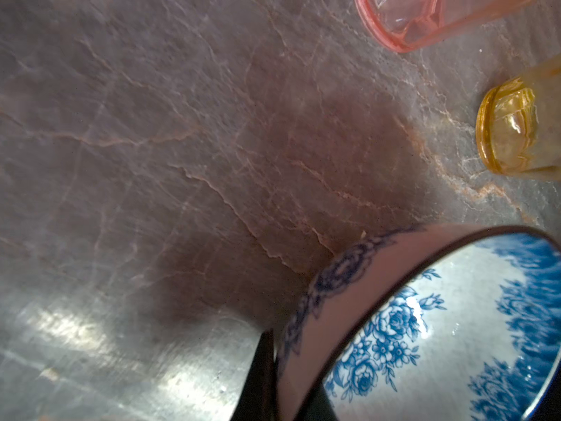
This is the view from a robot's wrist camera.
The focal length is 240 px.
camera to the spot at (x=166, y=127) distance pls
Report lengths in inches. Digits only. 3.7
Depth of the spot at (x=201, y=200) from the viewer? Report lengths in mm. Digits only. 100
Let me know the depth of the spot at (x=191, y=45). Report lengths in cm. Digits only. 9.5
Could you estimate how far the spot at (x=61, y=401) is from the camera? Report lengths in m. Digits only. 0.087
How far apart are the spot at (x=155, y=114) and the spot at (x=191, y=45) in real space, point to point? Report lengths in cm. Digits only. 3.0
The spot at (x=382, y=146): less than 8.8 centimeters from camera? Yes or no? no
